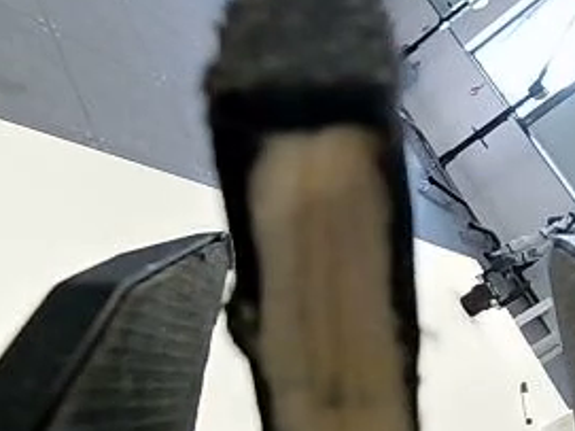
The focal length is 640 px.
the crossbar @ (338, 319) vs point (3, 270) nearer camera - the crossbar @ (338, 319)
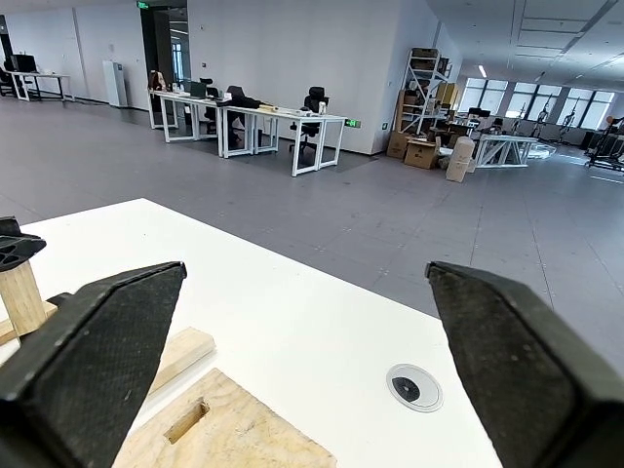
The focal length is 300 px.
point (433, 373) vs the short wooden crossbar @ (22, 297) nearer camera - the short wooden crossbar @ (22, 297)
